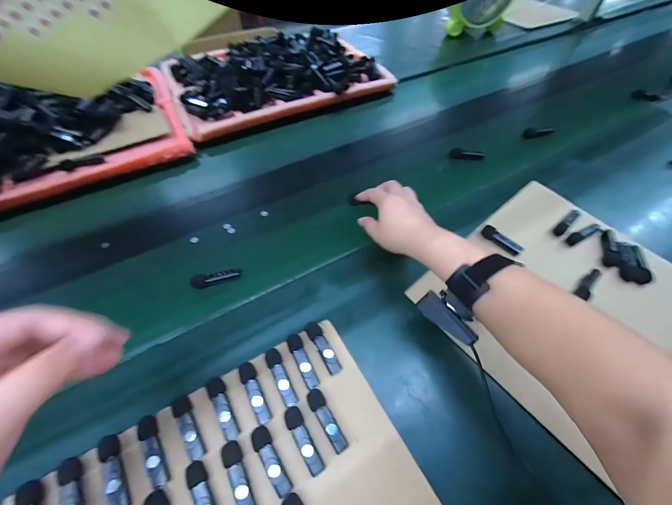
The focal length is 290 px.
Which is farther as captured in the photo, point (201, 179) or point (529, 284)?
point (201, 179)

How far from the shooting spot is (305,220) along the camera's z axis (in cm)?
50.0

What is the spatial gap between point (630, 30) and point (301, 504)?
200.3 cm

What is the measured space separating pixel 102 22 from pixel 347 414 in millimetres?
367

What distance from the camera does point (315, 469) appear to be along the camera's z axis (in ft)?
0.948

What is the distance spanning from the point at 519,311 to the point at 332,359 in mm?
202

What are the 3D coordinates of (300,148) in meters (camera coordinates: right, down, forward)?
(-0.089, -0.258, 0.726)

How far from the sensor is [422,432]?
32.0cm

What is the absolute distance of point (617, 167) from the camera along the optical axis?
1.947ft

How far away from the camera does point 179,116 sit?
60.5 cm

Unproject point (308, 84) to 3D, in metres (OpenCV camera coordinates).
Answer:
(-0.062, -0.386, 0.672)

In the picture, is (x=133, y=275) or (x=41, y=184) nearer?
(x=133, y=275)

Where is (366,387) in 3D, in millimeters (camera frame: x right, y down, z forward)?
(35, 157, 339)

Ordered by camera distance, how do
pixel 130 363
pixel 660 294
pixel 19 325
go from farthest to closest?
1. pixel 660 294
2. pixel 130 363
3. pixel 19 325

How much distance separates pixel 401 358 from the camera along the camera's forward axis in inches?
14.10

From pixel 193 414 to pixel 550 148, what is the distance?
2.490ft

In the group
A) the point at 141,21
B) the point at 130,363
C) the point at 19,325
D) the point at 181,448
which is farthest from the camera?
the point at 130,363

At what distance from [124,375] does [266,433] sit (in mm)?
182

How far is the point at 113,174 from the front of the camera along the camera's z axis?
0.516m

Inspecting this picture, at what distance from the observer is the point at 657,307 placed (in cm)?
40.6

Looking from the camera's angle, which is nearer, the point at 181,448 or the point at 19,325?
the point at 19,325

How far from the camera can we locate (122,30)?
0.148 meters

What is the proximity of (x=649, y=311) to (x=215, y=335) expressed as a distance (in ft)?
1.944
